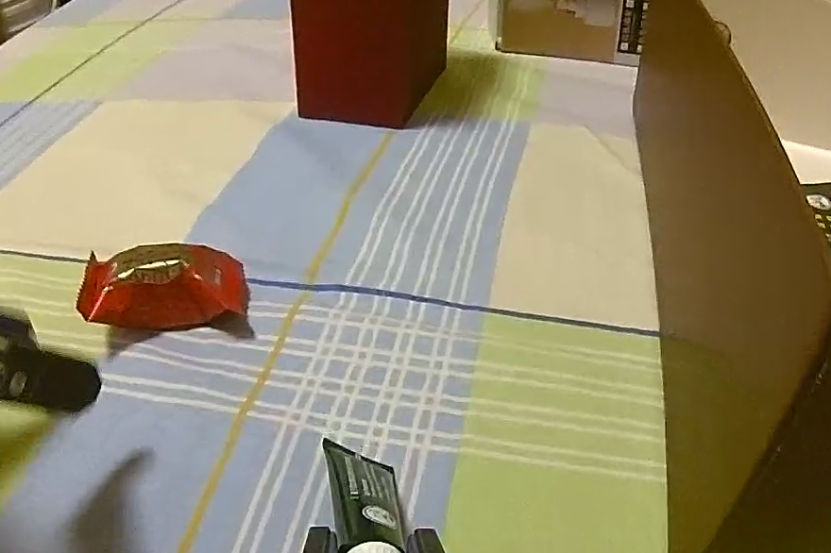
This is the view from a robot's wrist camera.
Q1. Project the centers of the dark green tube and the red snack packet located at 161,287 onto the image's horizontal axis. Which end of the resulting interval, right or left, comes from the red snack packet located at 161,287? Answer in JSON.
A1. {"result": "left"}

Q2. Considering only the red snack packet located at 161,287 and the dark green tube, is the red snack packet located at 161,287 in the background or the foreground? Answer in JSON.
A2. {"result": "the background"}

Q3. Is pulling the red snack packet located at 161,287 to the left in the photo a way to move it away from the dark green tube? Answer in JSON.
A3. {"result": "yes"}

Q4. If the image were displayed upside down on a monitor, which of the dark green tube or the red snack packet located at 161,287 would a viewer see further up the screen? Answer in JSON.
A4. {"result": "the dark green tube"}

